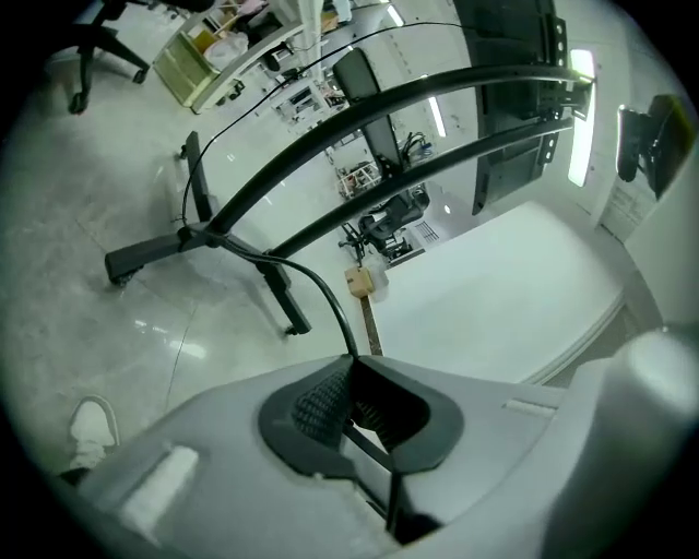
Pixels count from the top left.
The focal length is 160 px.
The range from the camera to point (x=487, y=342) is 92.0 centimetres.
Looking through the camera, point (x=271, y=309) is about 58.2 centimetres away.
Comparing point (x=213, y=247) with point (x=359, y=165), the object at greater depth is point (x=359, y=165).
